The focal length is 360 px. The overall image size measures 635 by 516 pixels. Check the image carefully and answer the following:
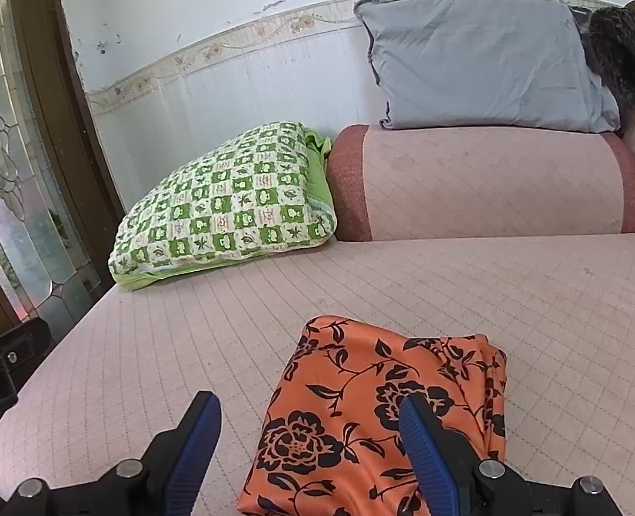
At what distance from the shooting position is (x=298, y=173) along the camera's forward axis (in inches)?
29.21

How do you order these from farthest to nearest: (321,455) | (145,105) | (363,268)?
(145,105) > (363,268) > (321,455)

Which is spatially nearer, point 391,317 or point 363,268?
point 391,317

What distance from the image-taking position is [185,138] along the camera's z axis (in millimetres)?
1149

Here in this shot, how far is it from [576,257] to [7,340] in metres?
0.783

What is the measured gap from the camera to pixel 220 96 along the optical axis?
1.049 metres

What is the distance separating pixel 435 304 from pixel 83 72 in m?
1.375

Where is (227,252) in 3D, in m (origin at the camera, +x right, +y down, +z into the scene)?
(-0.182, -0.014, 0.719)

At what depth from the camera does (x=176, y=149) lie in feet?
3.875

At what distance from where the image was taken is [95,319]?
68.6 centimetres

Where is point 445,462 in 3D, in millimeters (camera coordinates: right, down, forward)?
(34, 52, 79)

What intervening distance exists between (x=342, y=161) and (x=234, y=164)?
0.247 m

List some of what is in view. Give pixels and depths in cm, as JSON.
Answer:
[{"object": "folded orange garment", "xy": [377, 426], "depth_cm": 28.9}, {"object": "sofa", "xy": [565, 310], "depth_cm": 45.1}]

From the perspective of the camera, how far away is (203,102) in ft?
3.520

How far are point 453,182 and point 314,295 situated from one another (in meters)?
0.386

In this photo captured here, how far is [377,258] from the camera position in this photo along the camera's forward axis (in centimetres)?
69.7

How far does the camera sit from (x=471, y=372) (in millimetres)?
320

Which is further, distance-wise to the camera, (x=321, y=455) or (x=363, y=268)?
(x=363, y=268)
